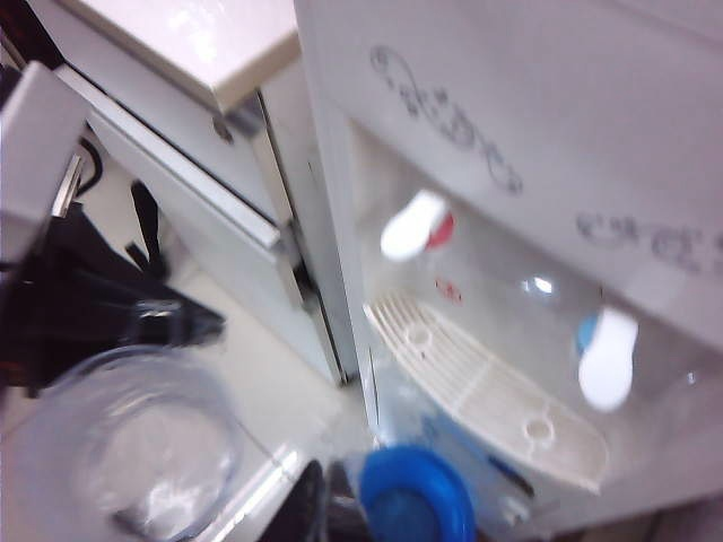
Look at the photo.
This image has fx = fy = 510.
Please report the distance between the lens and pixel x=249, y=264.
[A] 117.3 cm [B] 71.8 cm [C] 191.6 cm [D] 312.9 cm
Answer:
[B]
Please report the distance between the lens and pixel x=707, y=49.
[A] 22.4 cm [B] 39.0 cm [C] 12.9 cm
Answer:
[C]
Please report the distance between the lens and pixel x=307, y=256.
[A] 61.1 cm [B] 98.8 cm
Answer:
[A]
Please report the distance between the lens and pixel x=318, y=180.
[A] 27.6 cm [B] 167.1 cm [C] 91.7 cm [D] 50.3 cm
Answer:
[D]
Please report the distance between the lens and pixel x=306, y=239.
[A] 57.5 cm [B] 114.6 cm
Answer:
[A]
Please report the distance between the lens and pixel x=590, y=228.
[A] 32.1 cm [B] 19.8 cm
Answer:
[B]
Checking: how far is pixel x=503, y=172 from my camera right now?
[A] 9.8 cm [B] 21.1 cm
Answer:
[B]
